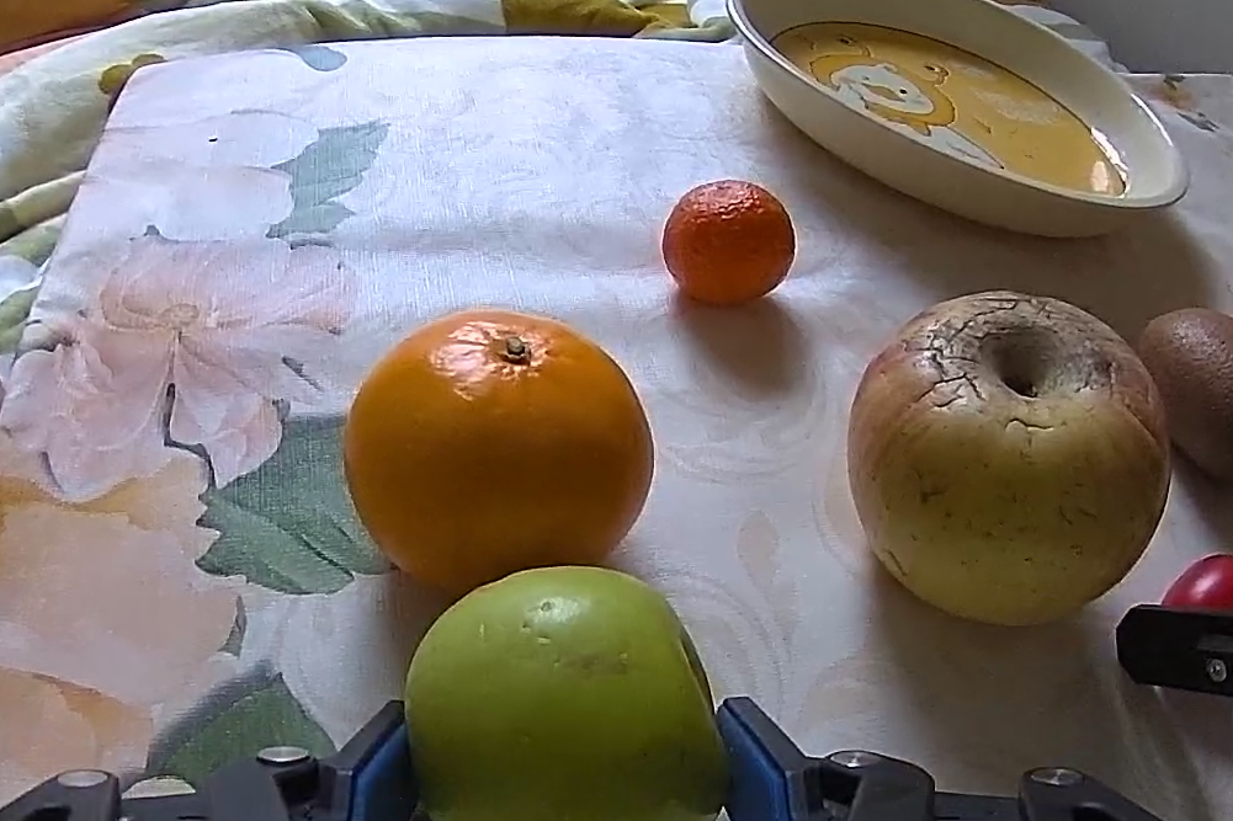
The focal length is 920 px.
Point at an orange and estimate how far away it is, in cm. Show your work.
Pixel: (497, 447)
Edge pixels: (348, 483), (644, 410)
Size in the image = √((644 − 348)² + (483 − 410)²) = 305 px
True size ≈ 5.6 cm
Distance from the camera = focal length × true size ÷ size in the image = 920 × 5.6 ÷ 305 = 16.9 cm
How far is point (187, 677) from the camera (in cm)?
16.7
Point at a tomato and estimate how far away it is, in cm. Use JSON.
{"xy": [1213, 582], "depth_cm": 17.8}
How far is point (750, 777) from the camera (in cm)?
11.9
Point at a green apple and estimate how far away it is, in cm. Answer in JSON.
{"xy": [564, 724], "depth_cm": 11.8}
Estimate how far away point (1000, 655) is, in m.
0.187
